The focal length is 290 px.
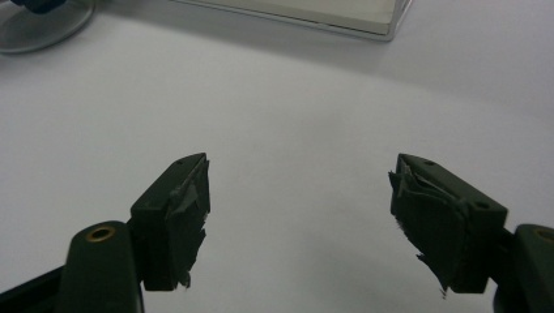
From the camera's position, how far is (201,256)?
15.4cm

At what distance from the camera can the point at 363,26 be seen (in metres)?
0.23

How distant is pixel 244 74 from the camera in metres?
0.23

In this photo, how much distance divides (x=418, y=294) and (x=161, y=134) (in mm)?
186

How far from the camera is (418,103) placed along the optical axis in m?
0.20

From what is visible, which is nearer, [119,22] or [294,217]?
[294,217]

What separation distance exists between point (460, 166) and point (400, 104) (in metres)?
0.06

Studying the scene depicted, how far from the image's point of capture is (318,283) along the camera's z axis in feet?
0.46

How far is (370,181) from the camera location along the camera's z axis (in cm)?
16.7

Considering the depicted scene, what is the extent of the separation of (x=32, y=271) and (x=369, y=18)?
287 mm

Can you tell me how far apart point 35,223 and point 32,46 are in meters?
0.22

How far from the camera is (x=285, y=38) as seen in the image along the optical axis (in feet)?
0.83

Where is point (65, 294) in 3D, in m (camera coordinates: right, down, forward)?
(-0.036, 0.024, 0.048)

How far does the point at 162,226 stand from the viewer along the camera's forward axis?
0.216ft

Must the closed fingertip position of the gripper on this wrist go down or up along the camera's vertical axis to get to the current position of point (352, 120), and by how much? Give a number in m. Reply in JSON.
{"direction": "up", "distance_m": 0.031}

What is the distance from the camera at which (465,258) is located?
6.7 centimetres

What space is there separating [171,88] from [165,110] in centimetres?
2.5

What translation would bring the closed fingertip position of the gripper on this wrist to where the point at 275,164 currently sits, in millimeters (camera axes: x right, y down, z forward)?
(-10, -1, 69)

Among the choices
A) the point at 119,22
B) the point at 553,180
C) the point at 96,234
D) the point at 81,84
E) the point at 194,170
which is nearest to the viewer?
the point at 96,234

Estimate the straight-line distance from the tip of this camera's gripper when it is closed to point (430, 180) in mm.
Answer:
48

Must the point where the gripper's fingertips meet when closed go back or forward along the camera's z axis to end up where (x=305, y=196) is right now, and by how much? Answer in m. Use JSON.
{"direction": "forward", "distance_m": 0.054}

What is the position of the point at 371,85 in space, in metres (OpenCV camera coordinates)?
(0.070, -0.052, 0.210)

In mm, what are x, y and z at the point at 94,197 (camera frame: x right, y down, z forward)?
(-118, 27, 183)

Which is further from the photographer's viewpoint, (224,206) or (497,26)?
(497,26)

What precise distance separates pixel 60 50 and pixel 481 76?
0.38 metres

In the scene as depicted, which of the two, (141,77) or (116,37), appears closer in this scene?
(141,77)

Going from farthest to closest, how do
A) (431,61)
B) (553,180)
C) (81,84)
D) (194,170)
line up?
(81,84) > (431,61) > (553,180) > (194,170)
